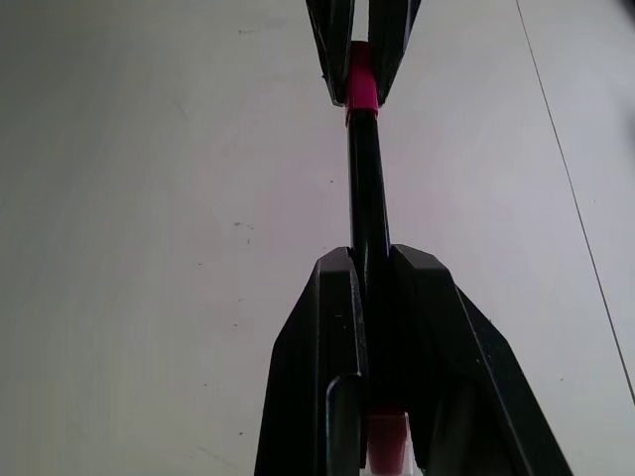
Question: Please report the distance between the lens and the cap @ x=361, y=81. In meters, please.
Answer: Looks like 0.112 meters.

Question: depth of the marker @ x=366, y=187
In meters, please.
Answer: Around 0.098 meters.

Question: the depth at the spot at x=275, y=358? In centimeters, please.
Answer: I'd say 6.3 centimeters.

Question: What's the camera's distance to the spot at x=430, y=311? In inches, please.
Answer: Maybe 2.6 inches.

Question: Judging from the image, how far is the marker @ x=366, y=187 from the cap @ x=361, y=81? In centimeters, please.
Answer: approx 3.5 centimeters

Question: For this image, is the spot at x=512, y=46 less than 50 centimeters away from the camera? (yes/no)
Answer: Yes

